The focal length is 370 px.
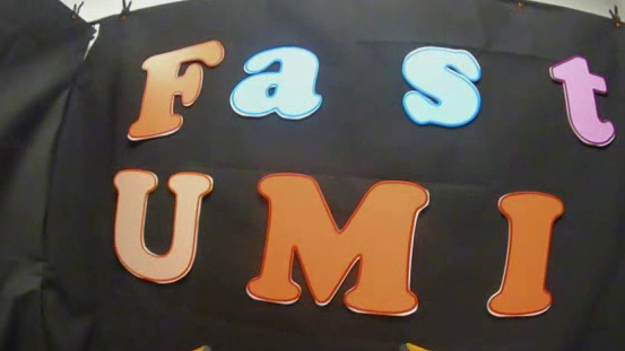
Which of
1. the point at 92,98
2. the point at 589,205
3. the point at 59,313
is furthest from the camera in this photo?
the point at 92,98

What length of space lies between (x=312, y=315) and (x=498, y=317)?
395 millimetres

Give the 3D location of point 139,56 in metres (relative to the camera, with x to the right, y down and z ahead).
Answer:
(-0.544, -0.441, 1.033)

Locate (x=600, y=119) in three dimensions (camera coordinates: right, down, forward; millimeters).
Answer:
(716, -177, 710)

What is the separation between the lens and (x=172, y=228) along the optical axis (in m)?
0.838

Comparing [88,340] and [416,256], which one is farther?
[88,340]

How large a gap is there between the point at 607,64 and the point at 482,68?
0.417m

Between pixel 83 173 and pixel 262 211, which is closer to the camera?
pixel 262 211

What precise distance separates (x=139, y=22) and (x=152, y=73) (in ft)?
1.054

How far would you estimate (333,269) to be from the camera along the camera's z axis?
0.734 metres

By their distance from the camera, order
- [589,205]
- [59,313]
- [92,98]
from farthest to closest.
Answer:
[92,98], [59,313], [589,205]

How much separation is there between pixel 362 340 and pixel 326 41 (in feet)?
2.700

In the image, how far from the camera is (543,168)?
710 millimetres

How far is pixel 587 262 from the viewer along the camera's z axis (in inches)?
24.94

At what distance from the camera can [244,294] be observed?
29.92 inches

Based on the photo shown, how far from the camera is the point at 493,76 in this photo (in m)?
0.793

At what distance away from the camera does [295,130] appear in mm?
844

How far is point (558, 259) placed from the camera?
2.135ft

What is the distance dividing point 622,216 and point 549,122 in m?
0.315

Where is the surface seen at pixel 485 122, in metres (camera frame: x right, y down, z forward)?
(0.387, -0.142, 0.764)

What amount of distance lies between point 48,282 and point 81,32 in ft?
3.262

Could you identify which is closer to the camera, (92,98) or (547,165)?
(547,165)

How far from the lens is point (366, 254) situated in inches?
28.74
